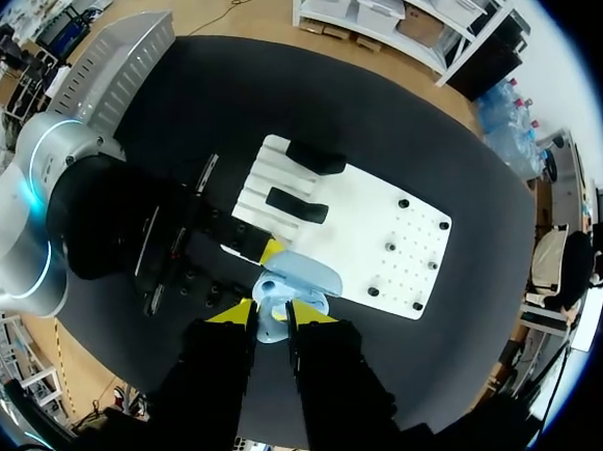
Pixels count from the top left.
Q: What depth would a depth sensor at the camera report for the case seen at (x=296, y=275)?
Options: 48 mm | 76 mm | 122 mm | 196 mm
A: 122 mm
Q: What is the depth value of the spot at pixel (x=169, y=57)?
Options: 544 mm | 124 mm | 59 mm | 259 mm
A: 259 mm
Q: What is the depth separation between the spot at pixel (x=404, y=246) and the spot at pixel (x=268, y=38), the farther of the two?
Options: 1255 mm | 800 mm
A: 800 mm
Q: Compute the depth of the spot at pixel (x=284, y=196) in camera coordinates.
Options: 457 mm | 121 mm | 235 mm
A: 235 mm
